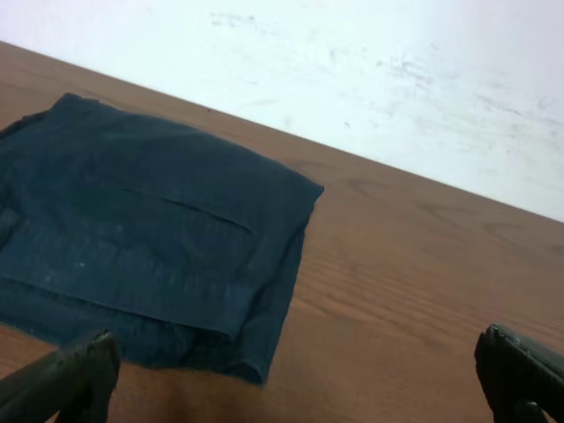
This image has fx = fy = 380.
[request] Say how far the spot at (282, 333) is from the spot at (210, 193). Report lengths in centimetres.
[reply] 12.9 cm
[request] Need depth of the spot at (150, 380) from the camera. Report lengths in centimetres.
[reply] 23.4 cm
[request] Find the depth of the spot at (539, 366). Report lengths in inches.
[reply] 2.8 in
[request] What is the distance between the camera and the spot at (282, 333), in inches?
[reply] 11.3 in
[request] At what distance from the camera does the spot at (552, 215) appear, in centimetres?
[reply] 59.0 cm
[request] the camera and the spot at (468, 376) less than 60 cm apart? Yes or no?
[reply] yes
